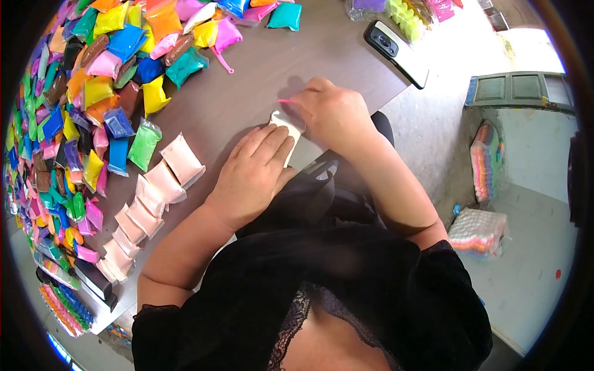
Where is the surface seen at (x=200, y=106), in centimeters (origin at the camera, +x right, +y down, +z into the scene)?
(-14.4, -11.1, 25.0)

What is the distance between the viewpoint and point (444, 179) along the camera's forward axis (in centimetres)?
125.2

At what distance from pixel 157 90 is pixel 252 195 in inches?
8.56

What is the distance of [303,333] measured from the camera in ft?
0.465

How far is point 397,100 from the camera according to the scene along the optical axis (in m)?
1.050

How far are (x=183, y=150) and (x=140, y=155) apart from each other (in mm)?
86

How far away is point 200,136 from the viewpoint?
259mm

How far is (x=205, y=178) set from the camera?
0.899ft

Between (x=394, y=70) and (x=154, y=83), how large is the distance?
434mm

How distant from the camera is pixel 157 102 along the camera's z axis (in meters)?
0.213

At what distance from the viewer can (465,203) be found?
1.442 meters

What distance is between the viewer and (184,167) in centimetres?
25.2

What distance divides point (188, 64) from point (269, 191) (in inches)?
9.09

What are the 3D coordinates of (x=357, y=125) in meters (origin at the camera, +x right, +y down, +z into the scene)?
(0.076, -0.065, 0.213)

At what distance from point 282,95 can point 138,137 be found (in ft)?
0.802

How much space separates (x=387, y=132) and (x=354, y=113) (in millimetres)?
335

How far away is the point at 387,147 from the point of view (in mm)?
232

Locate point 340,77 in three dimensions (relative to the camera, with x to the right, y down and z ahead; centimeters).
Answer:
(8.0, -17.6, 28.7)
